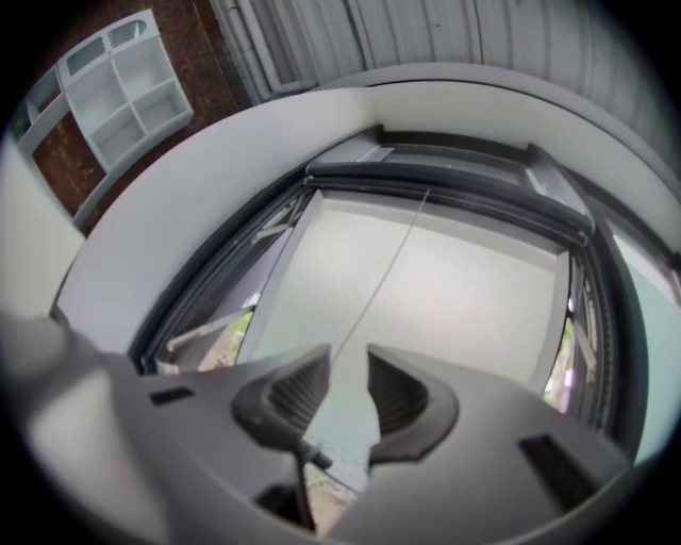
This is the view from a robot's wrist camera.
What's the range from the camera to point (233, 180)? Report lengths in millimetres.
376
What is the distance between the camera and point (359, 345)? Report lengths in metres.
0.377
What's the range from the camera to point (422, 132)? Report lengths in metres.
0.713
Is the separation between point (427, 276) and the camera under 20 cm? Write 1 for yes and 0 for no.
0
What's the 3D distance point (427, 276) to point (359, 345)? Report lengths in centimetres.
24.1
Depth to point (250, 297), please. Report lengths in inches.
20.1
